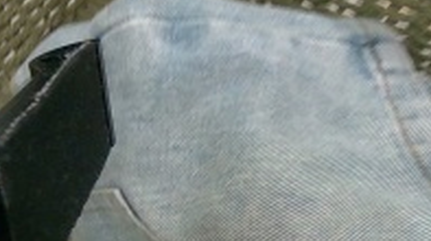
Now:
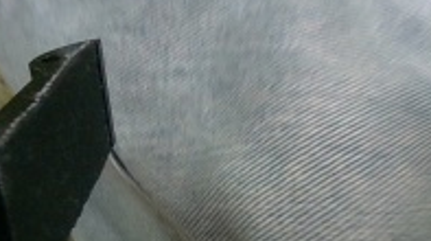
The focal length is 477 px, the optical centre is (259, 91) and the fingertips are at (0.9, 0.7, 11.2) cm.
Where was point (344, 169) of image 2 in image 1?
[284, 208]
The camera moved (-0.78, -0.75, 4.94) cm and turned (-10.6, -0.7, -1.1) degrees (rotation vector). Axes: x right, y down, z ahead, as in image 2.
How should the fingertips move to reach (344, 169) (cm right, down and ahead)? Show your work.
Match in image 1: (284, 208)
Lens distortion: small
Corrected for the turn = (284, 208) rotated by (10.6, 0.7, 1.1) degrees = (288, 118)
Parallax in x = 288 − 344 = -56 px
Pixels from centre = 288 − 259 = 29 px
Depth = (focal length × move right − pixels from centre × move ahead) ÷ parallax = (477 × (-0.78) − 29 × 4.94) ÷ (-56) = (-372.06 − 143.26) ÷ (-56) = -515.32 ÷ (-56) = 9.2 cm
Right of the camera = (x − centre x) × depth ÷ focal length = (344 − 259) × 9.2 ÷ 477 = 1.6 cm
Down from the camera = (y − centre y) × depth ÷ focal length = (169 − 91) × 9.2 ÷ 477 = 1.5 cm
From the fingertips = (right, down, depth) − fingertips = (1.6, 1.5, 9.2) − (0.9, 0.7, 11.2) = (0.7, 0.8, -2.0) cm
Between the fingers? yes
